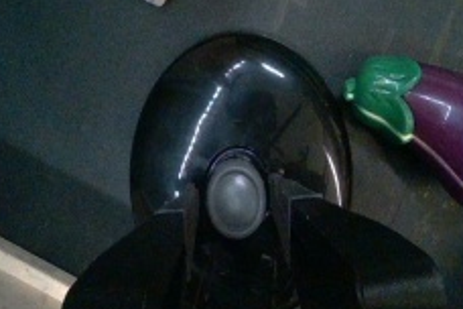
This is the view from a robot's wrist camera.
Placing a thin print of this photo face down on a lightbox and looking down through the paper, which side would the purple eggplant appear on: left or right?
left
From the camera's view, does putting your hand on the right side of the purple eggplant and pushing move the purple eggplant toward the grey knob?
yes
